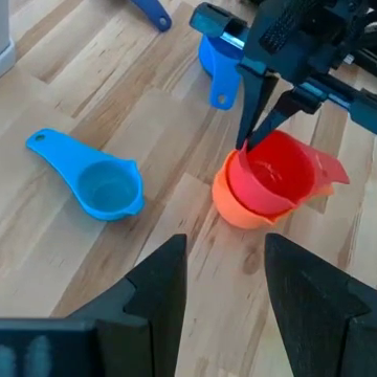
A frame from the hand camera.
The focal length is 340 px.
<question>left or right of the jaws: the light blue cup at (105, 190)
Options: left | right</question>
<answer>left</answer>
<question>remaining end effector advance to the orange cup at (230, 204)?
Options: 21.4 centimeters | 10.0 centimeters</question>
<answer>21.4 centimeters</answer>
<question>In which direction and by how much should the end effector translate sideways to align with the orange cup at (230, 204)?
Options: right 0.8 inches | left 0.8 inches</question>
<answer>right 0.8 inches</answer>
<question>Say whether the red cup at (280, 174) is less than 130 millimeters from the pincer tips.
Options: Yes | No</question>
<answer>No</answer>
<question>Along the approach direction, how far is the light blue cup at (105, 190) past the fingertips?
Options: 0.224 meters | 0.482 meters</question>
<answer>0.224 meters</answer>
